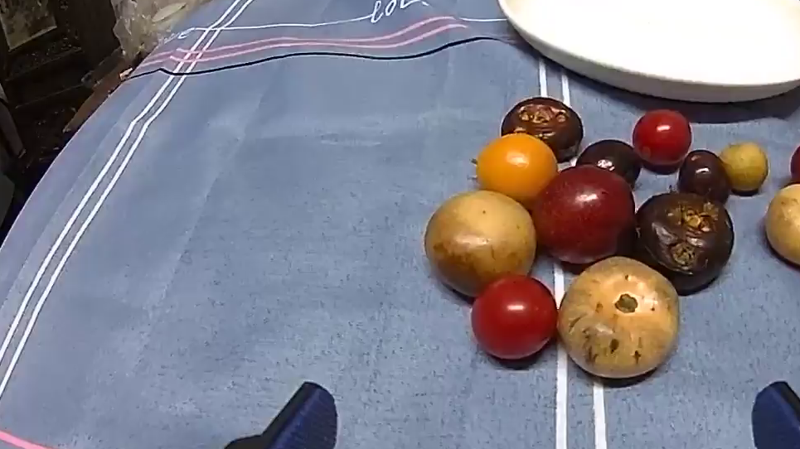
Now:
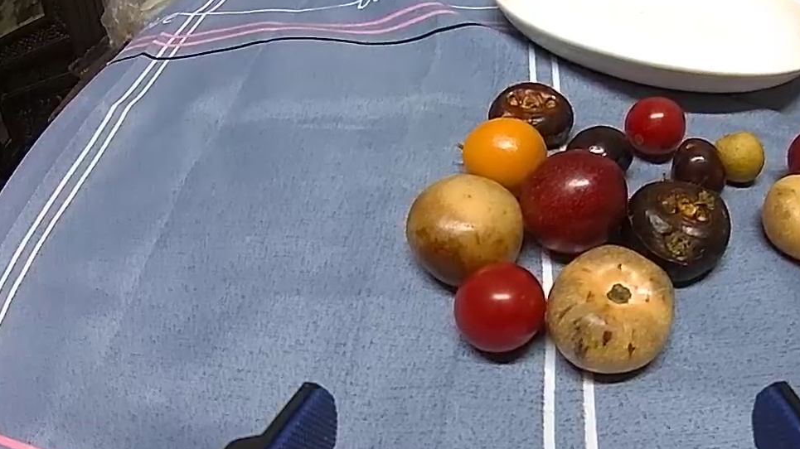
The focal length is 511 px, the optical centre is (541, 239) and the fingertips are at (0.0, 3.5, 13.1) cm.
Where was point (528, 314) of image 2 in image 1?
[541, 323]
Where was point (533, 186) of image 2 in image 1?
[545, 201]
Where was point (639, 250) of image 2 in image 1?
[646, 261]
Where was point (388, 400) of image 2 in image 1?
[410, 406]
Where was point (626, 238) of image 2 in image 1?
[633, 249]
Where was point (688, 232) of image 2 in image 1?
[693, 242]
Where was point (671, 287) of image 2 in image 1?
[676, 296]
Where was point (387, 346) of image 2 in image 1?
[408, 356]
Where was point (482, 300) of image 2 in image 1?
[497, 310]
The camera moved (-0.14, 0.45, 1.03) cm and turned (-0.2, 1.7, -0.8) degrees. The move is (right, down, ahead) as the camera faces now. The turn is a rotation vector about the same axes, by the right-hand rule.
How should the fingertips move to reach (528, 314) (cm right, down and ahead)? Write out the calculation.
In image 1: (541, 323)
Lens distortion: small
Without the rotation = (541, 323) rotated by (0.2, -1.7, 0.8) degrees = (525, 321)
Parallax in y = 321 - 314 = 7 px, too small to triangulate
Depth ≈ 16.3 cm
Right of the camera = (x - centre x) × depth / focal length = (528 - 541) × 16.3 / 511 = -0.4 cm
Down from the camera = (y - centre y) × depth / focal length = (314 - 239) × 16.3 / 511 = 2.4 cm
From the fingertips = (right, down, depth) - fingertips = (-0.4, 2.4, 16.3) - (0.0, 3.5, 13.1) = (-0.4, -1.1, 3.2) cm
Would closing now pinch that exact spot? no
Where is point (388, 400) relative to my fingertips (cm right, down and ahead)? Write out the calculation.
In image 1: (410, 406)
Lens distortion: small
Without the rotation = (410, 406) rotated by (0.2, -1.7, 0.8) degrees = (392, 403)
Parallax in x = 392 - 388 = 4 px, too small to triangulate
Depth ≈ 16.0 cm
Right of the camera ≈ -5.2 cm
Down from the camera ≈ 5.4 cm
From the fingertips = (right, down, depth) - fingertips = (-5.2, 5.4, 16.0) - (0.0, 3.5, 13.1) = (-5.2, 1.9, 2.9) cm
Would closing now pinch that exact spot? no
